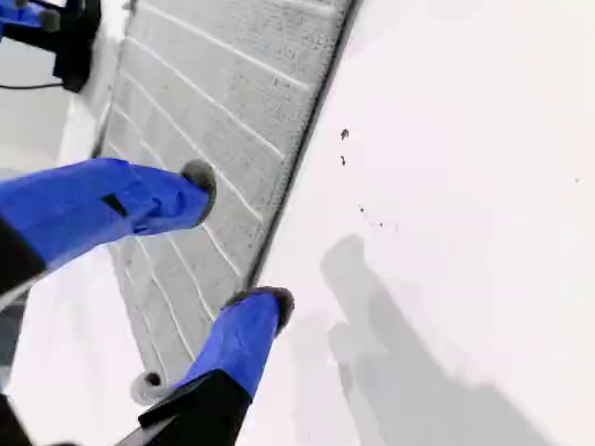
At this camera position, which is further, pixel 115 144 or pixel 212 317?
pixel 115 144

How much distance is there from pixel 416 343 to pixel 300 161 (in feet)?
0.274

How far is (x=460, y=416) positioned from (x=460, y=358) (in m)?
0.013

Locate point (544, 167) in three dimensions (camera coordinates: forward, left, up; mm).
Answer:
(106, -51, 11)

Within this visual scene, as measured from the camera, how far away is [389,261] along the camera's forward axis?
139mm

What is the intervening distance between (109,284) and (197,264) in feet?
0.549

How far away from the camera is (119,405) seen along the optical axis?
31.7 cm

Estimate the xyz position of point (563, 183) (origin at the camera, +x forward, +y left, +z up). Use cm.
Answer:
(10.2, -5.3, 0.8)

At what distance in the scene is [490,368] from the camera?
109 mm

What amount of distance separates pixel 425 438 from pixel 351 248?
5.6 centimetres

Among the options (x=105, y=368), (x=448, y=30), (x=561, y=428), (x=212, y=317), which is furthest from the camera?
(x=105, y=368)

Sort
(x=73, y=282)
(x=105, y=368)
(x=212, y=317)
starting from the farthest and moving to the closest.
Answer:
1. (x=73, y=282)
2. (x=105, y=368)
3. (x=212, y=317)

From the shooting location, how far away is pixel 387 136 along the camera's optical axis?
0.487 feet

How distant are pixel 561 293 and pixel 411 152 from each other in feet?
0.182

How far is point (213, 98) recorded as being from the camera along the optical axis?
258 millimetres

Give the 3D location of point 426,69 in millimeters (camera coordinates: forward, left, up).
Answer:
(140, -34, 41)

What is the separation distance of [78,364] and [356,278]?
360 millimetres

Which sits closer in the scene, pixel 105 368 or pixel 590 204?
pixel 590 204

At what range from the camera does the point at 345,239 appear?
0.157 meters

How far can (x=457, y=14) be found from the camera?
13.4cm

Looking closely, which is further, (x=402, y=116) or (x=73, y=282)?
(x=73, y=282)

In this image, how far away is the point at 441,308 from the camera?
0.122 meters

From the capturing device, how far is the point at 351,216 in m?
0.156
